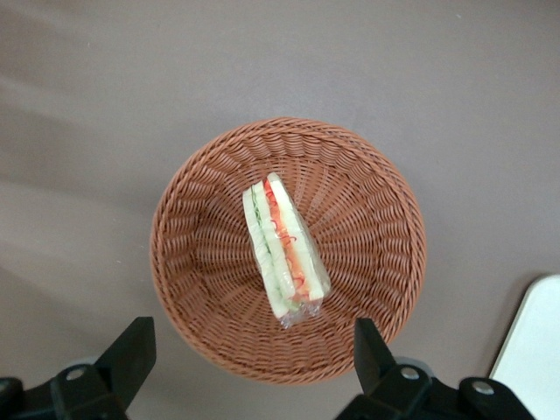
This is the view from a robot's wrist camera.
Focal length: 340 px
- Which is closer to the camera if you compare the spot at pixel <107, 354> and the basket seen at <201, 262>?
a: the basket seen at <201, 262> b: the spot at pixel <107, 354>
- b
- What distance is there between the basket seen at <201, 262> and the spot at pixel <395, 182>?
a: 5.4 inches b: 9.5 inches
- b
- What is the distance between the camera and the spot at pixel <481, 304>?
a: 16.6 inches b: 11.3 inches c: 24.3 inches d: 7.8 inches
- a
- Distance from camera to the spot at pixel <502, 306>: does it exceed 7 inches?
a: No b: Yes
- b
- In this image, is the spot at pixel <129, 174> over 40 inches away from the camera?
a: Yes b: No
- b
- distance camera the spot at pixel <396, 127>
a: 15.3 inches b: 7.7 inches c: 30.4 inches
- a
